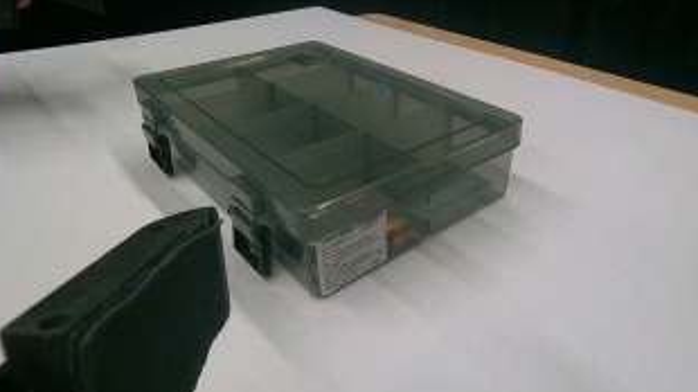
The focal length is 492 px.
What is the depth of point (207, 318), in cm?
8.0
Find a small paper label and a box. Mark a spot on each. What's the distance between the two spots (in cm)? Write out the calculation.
Small paper label: at (352, 258), depth ≈ 20.5 cm
Box: at (330, 147), depth ≈ 23.3 cm
Difference in the image plane ≈ 5.1 cm
Depth difference = 23.3 - 20.5 = 2.8 cm
Total distance = sqrt(difference in the image plane^2 + depth difference^2) = sqrt(5.1^2 + 2.8^2) = 5.8 cm
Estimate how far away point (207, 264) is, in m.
0.08
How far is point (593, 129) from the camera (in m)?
0.36
